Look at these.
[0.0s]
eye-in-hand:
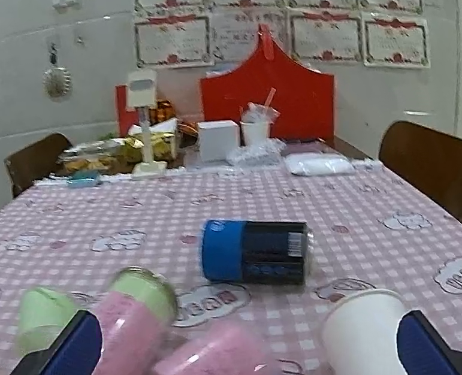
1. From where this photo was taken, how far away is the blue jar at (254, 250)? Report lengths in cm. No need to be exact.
~36cm
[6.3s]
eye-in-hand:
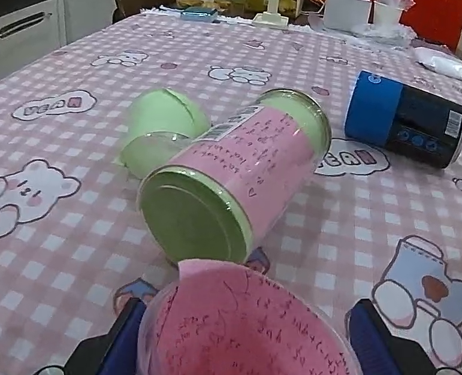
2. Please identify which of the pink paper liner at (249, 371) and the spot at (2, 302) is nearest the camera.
the pink paper liner at (249, 371)
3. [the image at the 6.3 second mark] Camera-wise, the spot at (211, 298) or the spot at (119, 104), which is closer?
the spot at (211, 298)
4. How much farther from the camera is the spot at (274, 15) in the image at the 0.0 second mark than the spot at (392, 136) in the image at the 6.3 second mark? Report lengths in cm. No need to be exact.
89cm
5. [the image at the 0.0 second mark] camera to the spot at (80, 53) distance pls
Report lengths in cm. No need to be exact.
~123cm
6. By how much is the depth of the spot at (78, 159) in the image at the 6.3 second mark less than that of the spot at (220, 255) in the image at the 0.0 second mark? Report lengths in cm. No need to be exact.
8cm
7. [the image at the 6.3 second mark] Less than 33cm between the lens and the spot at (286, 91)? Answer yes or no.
yes
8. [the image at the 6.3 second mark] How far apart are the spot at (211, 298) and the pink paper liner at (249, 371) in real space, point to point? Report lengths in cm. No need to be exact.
~4cm
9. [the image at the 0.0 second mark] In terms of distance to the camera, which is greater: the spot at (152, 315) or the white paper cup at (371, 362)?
the spot at (152, 315)
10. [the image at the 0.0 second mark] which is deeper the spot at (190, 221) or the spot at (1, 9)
the spot at (1, 9)
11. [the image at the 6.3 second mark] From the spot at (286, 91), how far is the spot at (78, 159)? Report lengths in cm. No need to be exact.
~18cm
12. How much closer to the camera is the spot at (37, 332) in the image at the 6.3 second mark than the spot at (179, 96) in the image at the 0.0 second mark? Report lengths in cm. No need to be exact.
113cm
